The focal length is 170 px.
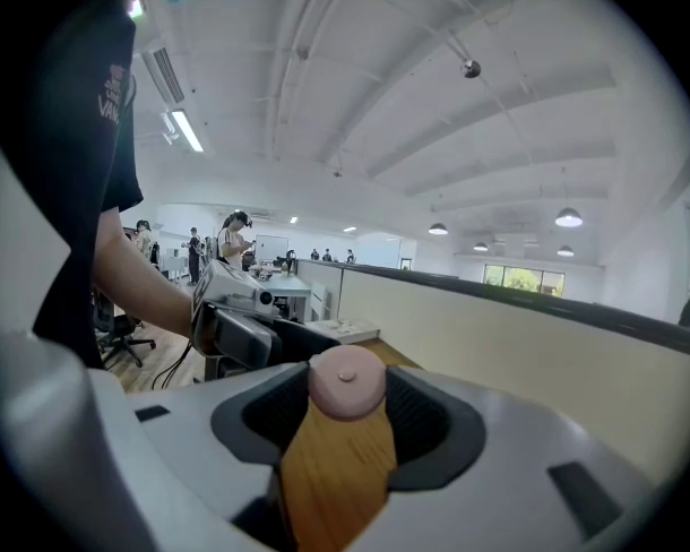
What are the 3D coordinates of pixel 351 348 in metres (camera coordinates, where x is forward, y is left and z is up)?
(0.118, -0.004, -0.053)

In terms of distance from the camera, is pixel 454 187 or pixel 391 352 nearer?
pixel 391 352

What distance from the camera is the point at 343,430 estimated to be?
247 mm

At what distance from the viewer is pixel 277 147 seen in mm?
3098

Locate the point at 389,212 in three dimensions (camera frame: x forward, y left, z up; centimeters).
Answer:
(448.8, -123.2, 178.1)

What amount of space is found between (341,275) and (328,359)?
3.187 ft

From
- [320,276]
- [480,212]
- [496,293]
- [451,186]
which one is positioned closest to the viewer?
[496,293]

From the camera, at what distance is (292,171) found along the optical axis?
143.13 inches

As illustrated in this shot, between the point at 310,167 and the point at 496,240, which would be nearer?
the point at 310,167

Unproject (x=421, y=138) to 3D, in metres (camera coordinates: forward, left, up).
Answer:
(2.622, -1.457, 2.681)

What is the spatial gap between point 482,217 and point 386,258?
3502 mm

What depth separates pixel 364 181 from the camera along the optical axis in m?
4.147

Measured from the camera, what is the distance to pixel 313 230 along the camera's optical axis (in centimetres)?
521.8

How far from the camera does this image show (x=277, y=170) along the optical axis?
3538mm

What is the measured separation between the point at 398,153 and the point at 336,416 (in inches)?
168.49

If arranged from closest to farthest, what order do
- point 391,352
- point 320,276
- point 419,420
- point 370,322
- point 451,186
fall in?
point 419,420 → point 391,352 → point 370,322 → point 320,276 → point 451,186

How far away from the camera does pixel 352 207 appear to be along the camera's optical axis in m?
4.210

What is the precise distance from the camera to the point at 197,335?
14.0cm

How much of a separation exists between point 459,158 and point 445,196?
4.631 ft

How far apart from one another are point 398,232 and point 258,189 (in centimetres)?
383.6

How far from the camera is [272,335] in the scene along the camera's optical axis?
118 mm

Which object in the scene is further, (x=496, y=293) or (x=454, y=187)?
(x=454, y=187)
